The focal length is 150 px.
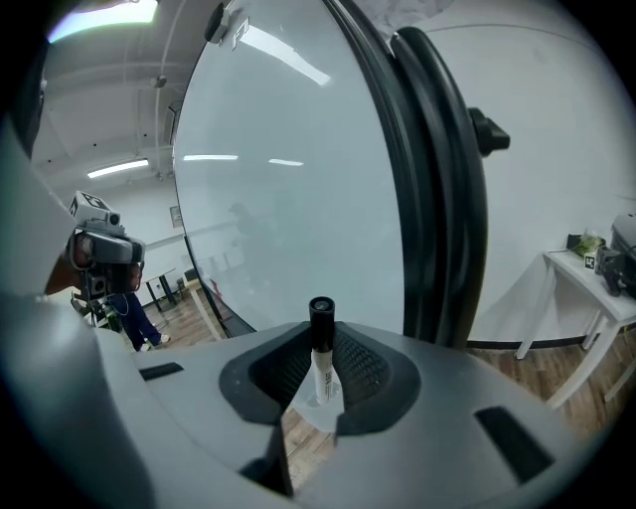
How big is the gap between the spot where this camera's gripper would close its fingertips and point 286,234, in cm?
8.0

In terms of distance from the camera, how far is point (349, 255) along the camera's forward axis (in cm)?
10.4

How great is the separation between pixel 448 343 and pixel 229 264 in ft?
1.15

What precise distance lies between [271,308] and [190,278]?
1642 mm

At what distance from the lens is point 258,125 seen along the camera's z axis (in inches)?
4.64

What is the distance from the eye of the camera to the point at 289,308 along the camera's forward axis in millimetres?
178

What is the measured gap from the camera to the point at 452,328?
0.06 meters

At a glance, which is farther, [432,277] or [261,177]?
[261,177]

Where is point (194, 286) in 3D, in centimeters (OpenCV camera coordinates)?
(-122.8, 34.1, 118.3)

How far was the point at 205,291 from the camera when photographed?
0.91m

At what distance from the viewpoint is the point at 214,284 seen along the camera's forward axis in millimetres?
512

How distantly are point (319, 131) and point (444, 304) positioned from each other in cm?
13.2

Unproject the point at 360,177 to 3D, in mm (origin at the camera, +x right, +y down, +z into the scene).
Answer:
(23, -44, 83)

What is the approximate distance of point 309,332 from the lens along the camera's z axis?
100 mm

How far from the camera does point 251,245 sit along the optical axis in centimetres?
19.0

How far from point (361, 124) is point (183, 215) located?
101.0 centimetres

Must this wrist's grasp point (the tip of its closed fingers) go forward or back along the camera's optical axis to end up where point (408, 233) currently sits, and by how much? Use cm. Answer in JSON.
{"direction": "back", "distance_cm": 3.3}

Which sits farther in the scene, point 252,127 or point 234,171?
point 234,171

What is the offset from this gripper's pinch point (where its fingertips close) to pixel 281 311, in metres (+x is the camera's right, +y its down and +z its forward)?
(-0.047, 0.029, 0.088)

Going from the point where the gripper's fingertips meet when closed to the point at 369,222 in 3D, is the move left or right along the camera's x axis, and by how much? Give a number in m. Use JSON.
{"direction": "right", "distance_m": 0.036}

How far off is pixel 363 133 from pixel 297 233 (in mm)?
89

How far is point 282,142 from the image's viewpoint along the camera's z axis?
10.8 cm

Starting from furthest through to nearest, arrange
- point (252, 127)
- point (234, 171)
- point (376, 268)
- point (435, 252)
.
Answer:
point (234, 171) > point (252, 127) > point (376, 268) > point (435, 252)

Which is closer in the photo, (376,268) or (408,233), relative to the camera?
(408,233)

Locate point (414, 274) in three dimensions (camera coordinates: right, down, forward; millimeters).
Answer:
(54, 13, 77)

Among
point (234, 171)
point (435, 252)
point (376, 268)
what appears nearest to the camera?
point (435, 252)

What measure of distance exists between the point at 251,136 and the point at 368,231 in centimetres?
15.5
